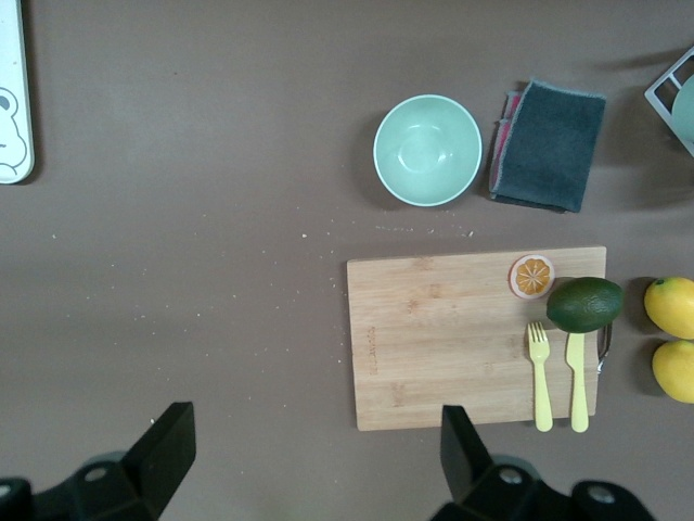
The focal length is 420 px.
distance from camera to point 626,81 ... 49.6 cm
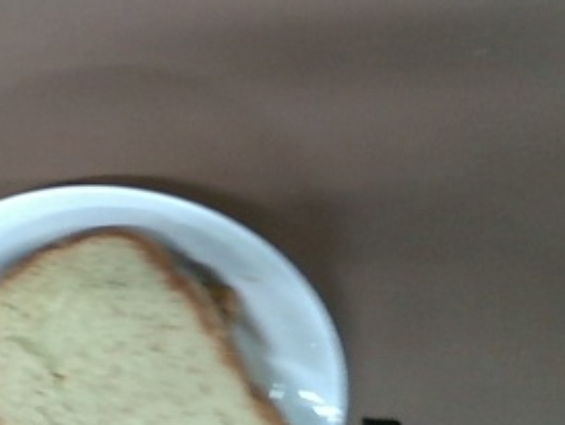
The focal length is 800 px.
distance from camera to point 44,235 ... 34.6 cm
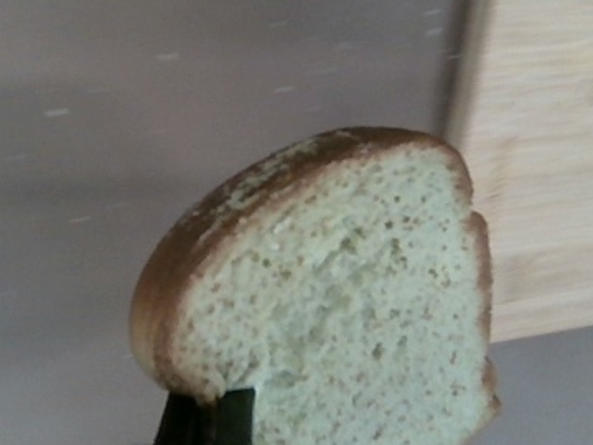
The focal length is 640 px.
distance from camera to point 234,256 ... 14.0 cm
